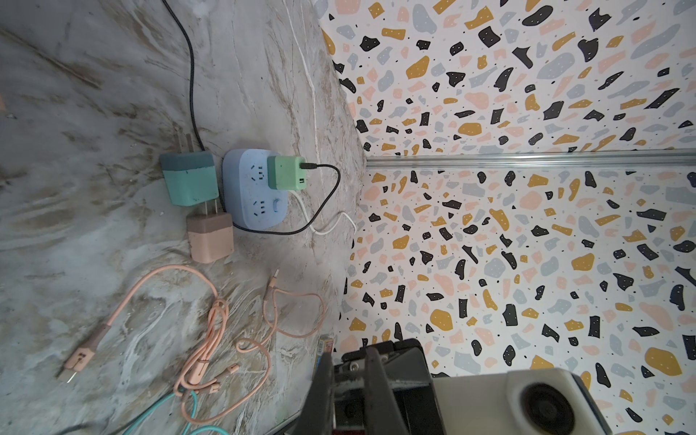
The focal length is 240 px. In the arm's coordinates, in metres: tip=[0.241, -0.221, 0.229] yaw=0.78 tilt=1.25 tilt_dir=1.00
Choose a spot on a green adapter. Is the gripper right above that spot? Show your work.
Green adapter: at (286, 174)
Spot straight below the gripper: (40, 280)
Gap right in the picture: about 0.204 m
Gap up in the picture: about 0.053 m
Picture right, in the arm's axes = (cos(yaw), sin(yaw)) = (cos(0.78), sin(0.78)) = (0.711, 0.703)
Picture up, in the arm's axes = (-sin(yaw), cos(yaw)) = (-0.703, 0.711)
Move = gap right * picture right + gap up * picture up = 0.204 * (0.711, 0.703) + 0.053 * (-0.703, 0.711) = (0.108, 0.181) m
Target = tip + move = (0.241, -0.221) + (0.108, 0.181) = (0.349, -0.040) m
Length of the move = sqrt(0.108^2 + 0.181^2) = 0.211 m
Lined up (within 0.02 m)? 0.211 >= 0.02, so no
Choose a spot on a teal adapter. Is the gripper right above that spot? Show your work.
Teal adapter: at (189, 168)
Spot straight below the gripper: (40, 280)
Gap right in the picture: about 0.099 m
Gap up in the picture: about 0.064 m
Picture right, in the arm's axes = (cos(yaw), sin(yaw)) = (cos(0.78), sin(0.78)) = (0.711, 0.703)
Picture up, in the arm's axes = (-sin(yaw), cos(yaw)) = (-0.703, 0.711)
Move = gap right * picture right + gap up * picture up = 0.099 * (0.711, 0.703) + 0.064 * (-0.703, 0.711) = (0.025, 0.115) m
Target = tip + move = (0.241, -0.221) + (0.025, 0.115) = (0.266, -0.106) m
Length of the move = sqrt(0.025^2 + 0.115^2) = 0.118 m
Lined up (within 0.02 m)? 0.118 >= 0.02, so no
